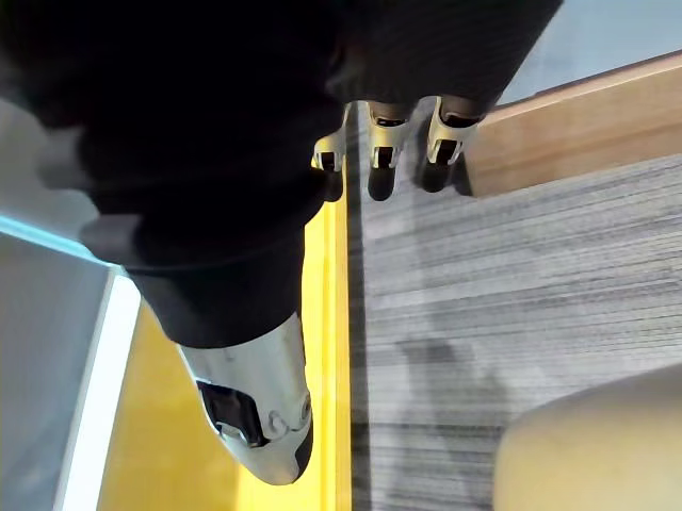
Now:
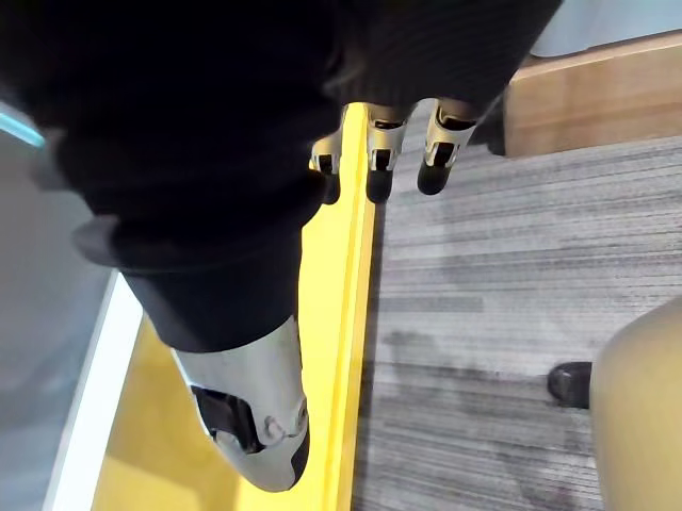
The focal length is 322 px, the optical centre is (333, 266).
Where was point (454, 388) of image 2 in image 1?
[454, 447]
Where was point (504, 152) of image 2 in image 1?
[471, 193]
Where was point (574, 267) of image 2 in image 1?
[559, 305]
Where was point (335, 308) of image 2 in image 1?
[315, 381]
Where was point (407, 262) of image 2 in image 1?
[390, 311]
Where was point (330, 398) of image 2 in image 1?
[319, 489]
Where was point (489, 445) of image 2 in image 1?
out of view
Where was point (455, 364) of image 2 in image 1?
[453, 421]
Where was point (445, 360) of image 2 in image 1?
[442, 417]
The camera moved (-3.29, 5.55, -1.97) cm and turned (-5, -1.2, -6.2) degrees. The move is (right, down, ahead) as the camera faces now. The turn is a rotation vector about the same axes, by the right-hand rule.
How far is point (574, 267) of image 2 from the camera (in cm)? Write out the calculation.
Same point in image 1: (559, 305)
Lens distortion: small
Without the rotation = (559, 305) rotated by (5, 1.2, 6.2) degrees = (563, 302)
Disparity in y = 302 − 267 = 35 px
Pixels from centre = 302 − 266 = 36 px
Depth = (focal length × move down − pixels from centre × move ahead) / disparity = (322 × 5.55 − 36 × (-1.97)) / 35 = (1787.1 − (-70.92)) / 35 = 1858.02 / 35 = 53.1 cm
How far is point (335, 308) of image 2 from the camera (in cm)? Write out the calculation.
Same point in image 1: (315, 381)
Lens distortion: small
Without the rotation = (315, 381) rotated by (5, 1.2, 6.2) degrees = (312, 348)
Disparity in y = 348 − 308 = 40 px
Pixels from centre = 348 − 266 = 82 px
Depth = (focal length × move down − pixels from centre × move ahead) / disparity = (322 × 5.55 − 82 × (-1.97)) / 40 = (1787.1 − (-161.54)) / 40 = 1948.64 / 40 = 48.7 cm
